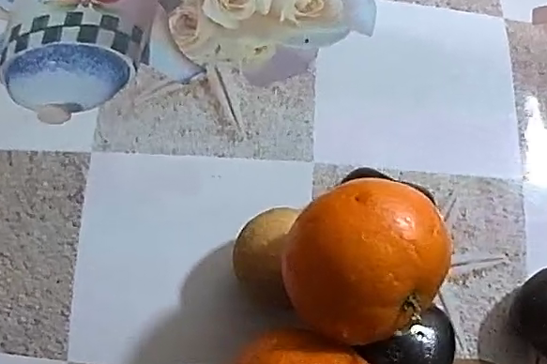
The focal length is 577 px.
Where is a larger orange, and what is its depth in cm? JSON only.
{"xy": [365, 257], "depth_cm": 10.7}
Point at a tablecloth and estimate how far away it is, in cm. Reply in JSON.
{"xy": [139, 227], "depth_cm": 15.6}
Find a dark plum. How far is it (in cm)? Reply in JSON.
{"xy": [420, 343], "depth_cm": 13.1}
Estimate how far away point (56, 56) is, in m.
0.167
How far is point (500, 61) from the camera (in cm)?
17.9
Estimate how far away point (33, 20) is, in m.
0.169
